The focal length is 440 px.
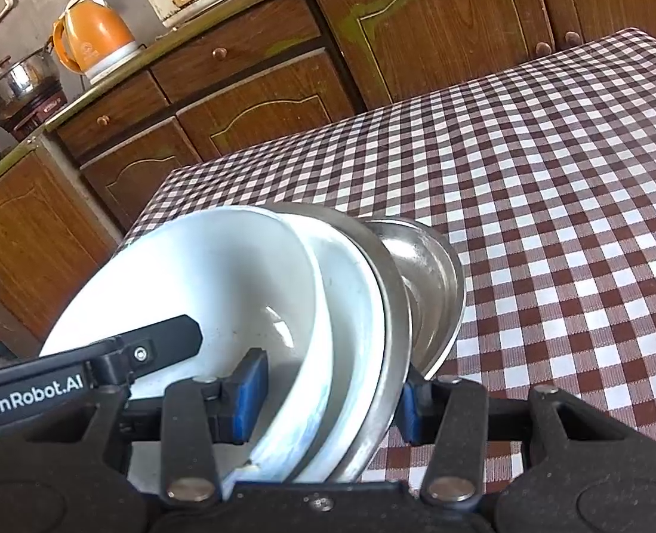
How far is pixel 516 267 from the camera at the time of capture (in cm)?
32.0

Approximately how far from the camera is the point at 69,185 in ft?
3.38

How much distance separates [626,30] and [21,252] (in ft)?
4.75

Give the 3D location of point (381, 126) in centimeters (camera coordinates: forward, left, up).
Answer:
(58.6, -7.4, 19.2)

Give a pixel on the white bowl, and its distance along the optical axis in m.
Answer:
[199,276], 0.170 m

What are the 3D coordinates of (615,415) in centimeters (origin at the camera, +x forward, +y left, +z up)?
(20.4, -16.4, -8.6)

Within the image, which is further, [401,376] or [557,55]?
[557,55]

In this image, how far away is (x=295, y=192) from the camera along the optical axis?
1.801 ft

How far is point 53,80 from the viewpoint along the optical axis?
108.9 cm

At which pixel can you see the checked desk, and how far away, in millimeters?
(617, 205), 310 millimeters

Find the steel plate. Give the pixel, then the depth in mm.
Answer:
[393, 305], 120 mm

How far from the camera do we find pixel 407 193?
453 mm

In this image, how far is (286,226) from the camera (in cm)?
13.4

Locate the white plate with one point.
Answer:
(354, 305)

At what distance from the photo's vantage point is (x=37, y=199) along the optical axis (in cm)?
99.1

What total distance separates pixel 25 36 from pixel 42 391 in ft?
5.99

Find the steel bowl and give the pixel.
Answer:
[430, 283]

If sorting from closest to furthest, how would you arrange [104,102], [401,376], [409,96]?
1. [401,376]
2. [409,96]
3. [104,102]

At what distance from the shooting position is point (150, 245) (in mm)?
167

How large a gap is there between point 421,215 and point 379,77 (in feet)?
1.41

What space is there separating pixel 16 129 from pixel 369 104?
1.07 metres
